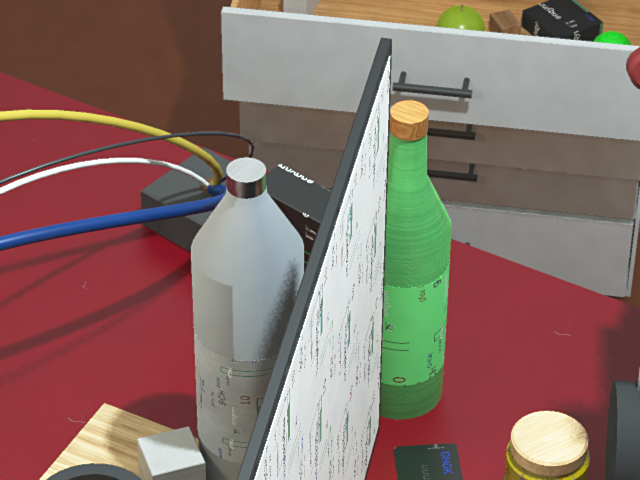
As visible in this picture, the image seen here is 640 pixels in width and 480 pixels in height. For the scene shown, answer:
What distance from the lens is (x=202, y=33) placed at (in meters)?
3.982

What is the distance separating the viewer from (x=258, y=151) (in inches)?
133.25

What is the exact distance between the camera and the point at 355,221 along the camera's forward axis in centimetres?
155.0

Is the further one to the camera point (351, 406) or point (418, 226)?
point (418, 226)

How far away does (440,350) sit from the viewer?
1.955 metres

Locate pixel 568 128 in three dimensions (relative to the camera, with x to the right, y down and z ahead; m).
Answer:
(0.324, -0.145, 3.011)

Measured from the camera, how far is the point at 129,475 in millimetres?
1861

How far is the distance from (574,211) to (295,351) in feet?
6.651

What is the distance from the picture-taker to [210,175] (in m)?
2.164

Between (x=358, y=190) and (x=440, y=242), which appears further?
(x=440, y=242)

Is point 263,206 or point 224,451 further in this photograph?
point 224,451

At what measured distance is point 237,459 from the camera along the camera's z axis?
6.170 ft

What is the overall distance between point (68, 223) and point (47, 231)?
0.022m

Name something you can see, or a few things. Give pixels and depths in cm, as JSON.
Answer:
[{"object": "block", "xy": [170, 456], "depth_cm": 188.2}, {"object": "bottle", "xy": [413, 272], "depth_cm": 187.4}]

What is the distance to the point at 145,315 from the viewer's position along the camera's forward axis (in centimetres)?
208.0

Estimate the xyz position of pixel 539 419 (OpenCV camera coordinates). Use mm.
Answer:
(172, 141, 1810)

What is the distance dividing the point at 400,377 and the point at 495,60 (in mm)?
1081

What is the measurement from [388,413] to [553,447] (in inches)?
8.94
